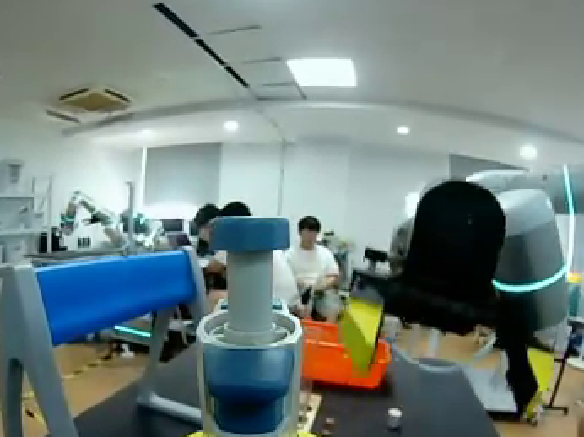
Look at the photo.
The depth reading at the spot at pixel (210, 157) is 5.9 m.
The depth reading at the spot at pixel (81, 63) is 2.8 m.
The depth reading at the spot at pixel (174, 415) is 0.5 m.
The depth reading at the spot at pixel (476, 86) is 3.1 m.
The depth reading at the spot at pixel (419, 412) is 0.6 m.
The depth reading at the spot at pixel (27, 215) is 3.9 m.
